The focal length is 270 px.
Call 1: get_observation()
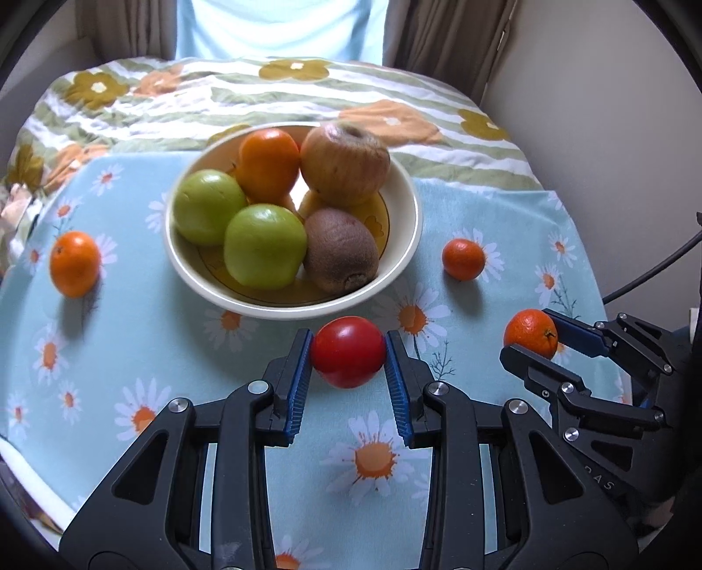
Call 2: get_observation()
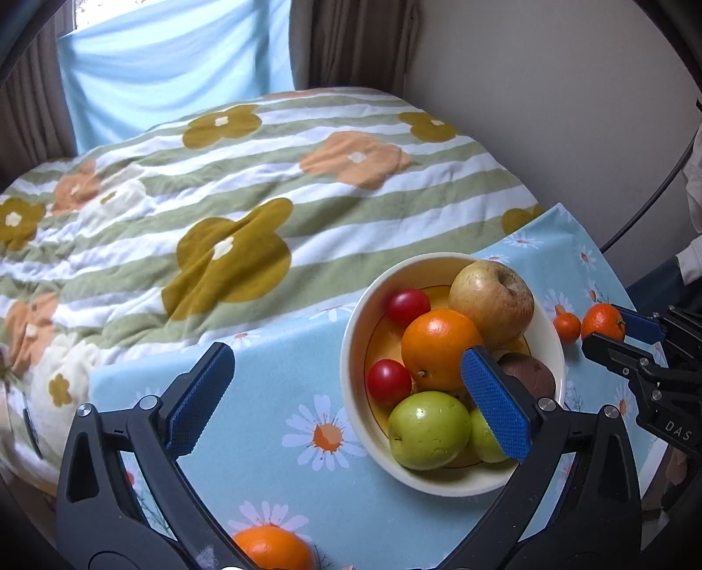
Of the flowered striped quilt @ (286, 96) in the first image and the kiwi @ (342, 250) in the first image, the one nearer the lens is the kiwi.
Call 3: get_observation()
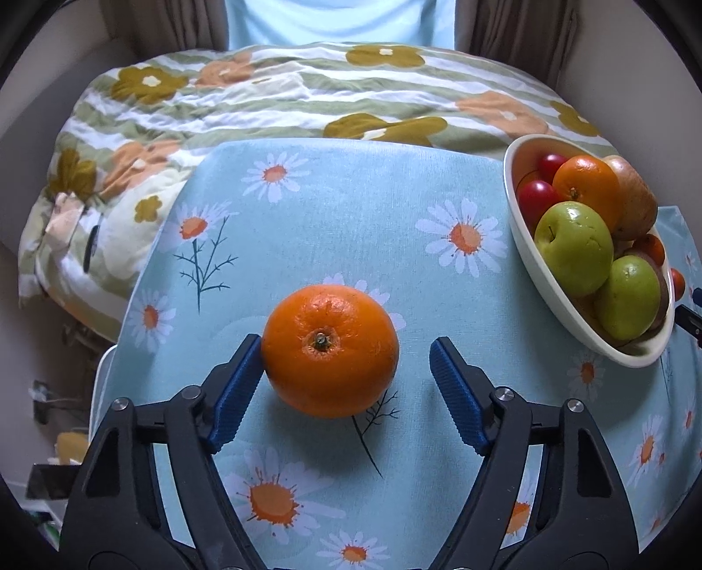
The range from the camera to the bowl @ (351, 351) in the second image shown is 17.5 cm.
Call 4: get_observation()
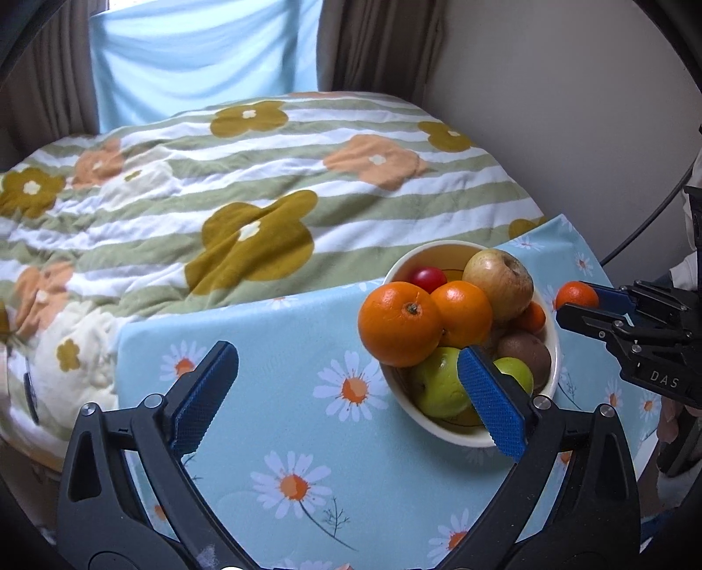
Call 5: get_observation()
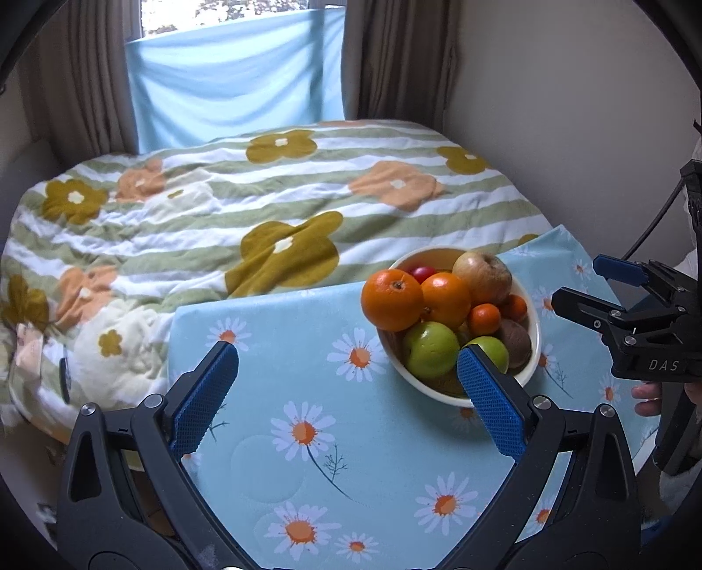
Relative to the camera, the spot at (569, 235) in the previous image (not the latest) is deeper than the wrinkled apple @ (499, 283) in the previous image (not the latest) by 17.0 cm.
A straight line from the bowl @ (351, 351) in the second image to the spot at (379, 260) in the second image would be 33.1 cm long.
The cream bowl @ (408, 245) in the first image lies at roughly 18.0 cm from the camera.
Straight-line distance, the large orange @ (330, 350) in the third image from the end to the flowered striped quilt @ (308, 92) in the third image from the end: 71.3 cm.
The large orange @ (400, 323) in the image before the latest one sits 15.7 cm from the camera.
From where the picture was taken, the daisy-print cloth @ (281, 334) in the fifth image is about 27.8 cm away.
